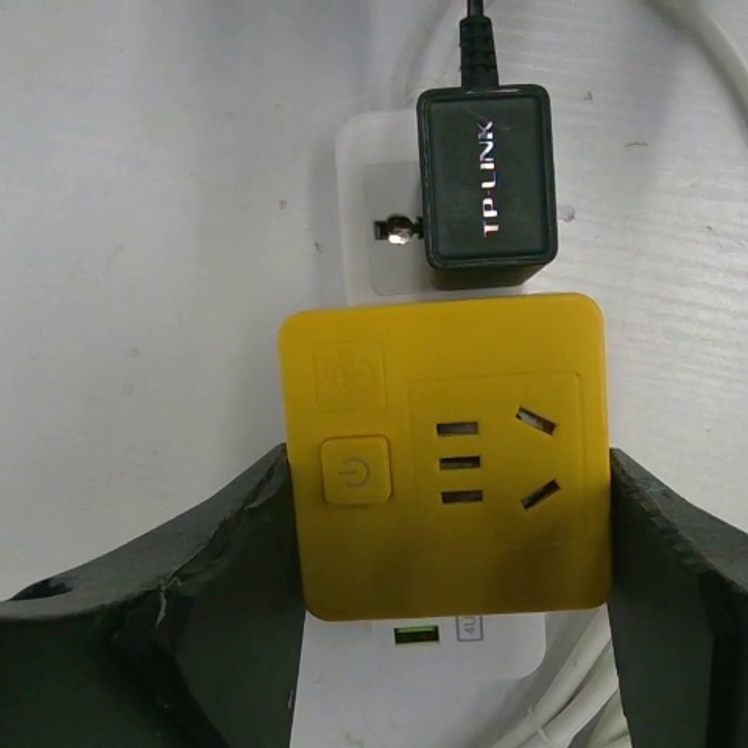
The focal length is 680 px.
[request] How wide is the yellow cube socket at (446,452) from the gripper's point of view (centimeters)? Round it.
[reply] 6 cm
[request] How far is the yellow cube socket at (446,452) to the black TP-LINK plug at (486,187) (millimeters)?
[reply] 51 mm
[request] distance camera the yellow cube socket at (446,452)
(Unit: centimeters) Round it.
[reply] 12 cm
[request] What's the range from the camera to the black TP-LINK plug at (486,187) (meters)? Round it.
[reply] 0.13 m
